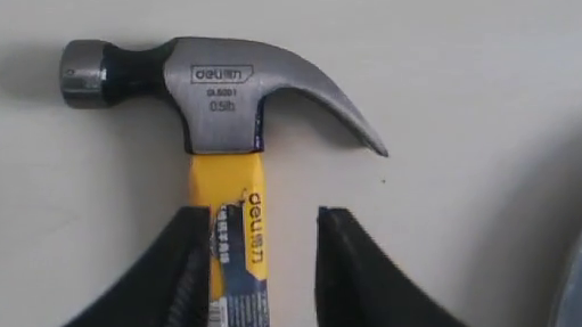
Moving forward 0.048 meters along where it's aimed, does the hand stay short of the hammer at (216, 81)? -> yes
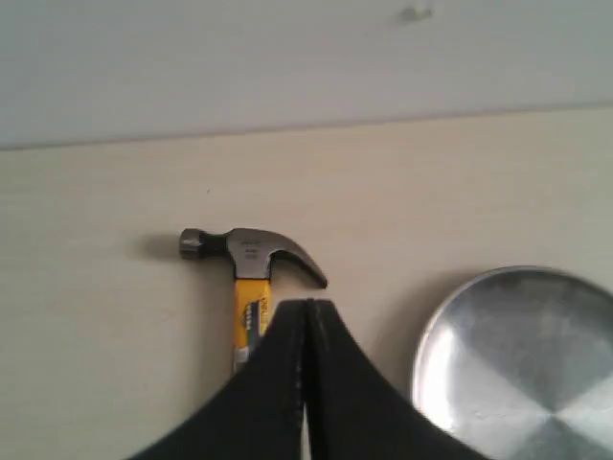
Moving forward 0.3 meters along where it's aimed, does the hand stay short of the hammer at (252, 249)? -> no
